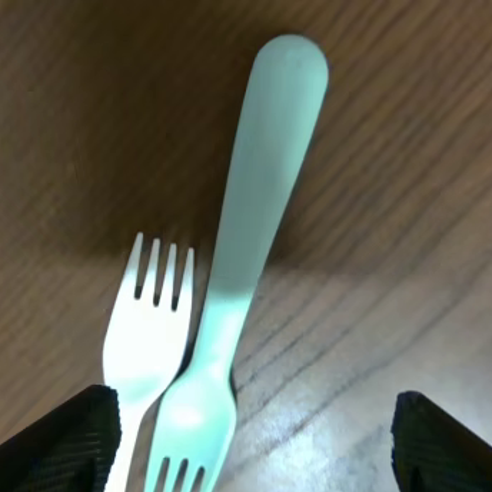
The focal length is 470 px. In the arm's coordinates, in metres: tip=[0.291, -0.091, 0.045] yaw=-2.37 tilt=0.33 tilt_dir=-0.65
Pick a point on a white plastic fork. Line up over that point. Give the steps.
White plastic fork: pixel (148, 326)
Where the gripper would land: (263, 344)
Offset right in the image ≈ -0.038 m
Offset up in the image ≈ 0.005 m
Image right, in the arm's axes = (cos(yaw), sin(yaw)) = (cos(-2.37), sin(-2.37)) = (-0.717, -0.697)
Image up, in the arm's axes = (-sin(yaw), cos(yaw)) = (0.697, -0.717)
Move = offset right * image right + offset up * image up = -0.038 * (-0.717, -0.697) + 0.005 * (0.697, -0.717) = (0.031, 0.023) m
New position = tip + move = (0.291, -0.091) + (0.031, 0.023) = (0.322, -0.068) m
Length of the move = sqrt(0.031^2 + 0.023^2) = 0.039 m
Lined up before moving (within 0.02 m)? 0.039 >= 0.02, so no
